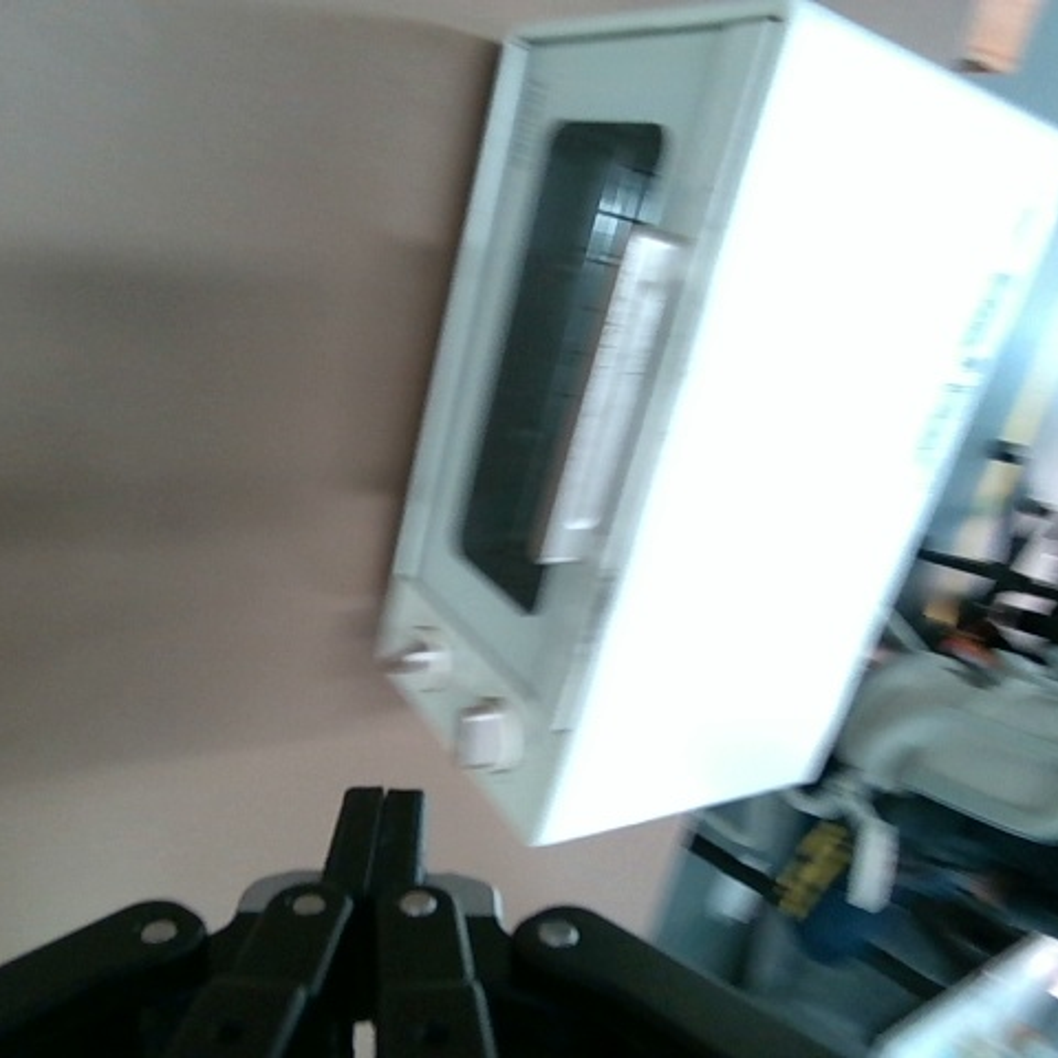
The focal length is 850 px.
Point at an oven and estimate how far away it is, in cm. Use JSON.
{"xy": [792, 422], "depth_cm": 36.3}
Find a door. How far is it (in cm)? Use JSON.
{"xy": [541, 375], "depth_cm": 41.0}
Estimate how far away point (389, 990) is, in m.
0.090
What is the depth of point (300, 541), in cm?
50.8
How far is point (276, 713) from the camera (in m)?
0.550
